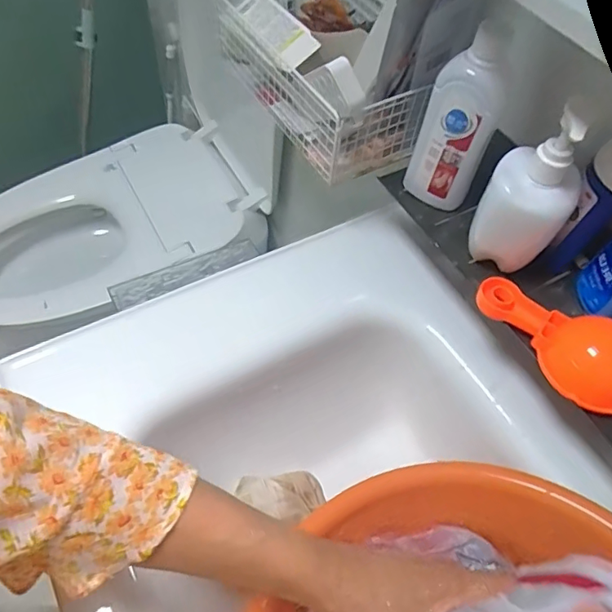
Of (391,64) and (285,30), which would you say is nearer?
(391,64)

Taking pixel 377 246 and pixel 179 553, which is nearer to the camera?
pixel 179 553

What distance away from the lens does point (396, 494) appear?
1.489 ft

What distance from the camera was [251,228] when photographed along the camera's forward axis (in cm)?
109.2

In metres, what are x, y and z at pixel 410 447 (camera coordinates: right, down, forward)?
(0.115, 0.155, 0.559)

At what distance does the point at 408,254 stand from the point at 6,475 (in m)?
0.429

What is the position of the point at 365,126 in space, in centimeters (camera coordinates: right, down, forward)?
(5.7, -17.2, 48.7)

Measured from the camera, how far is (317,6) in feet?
1.863

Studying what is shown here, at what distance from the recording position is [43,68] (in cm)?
121.4

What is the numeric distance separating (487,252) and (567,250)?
0.219ft

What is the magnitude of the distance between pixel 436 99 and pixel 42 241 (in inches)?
42.04

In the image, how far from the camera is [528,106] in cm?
44.5

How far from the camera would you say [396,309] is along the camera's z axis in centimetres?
54.8

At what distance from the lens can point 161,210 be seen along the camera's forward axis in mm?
1288

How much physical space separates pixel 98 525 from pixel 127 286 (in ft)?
1.393

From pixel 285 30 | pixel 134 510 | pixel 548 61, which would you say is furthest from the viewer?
pixel 285 30

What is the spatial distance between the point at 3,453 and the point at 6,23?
3.694 ft

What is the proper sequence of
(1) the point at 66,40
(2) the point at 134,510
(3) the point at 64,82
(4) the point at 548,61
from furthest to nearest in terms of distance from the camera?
(3) the point at 64,82, (1) the point at 66,40, (4) the point at 548,61, (2) the point at 134,510

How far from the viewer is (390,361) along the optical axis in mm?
537

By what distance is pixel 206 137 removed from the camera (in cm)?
119.6

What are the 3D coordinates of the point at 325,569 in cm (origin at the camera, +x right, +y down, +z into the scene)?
(1.2, 15.3, 29.6)

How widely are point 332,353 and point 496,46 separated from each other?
303 millimetres

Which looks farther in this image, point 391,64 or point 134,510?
point 391,64
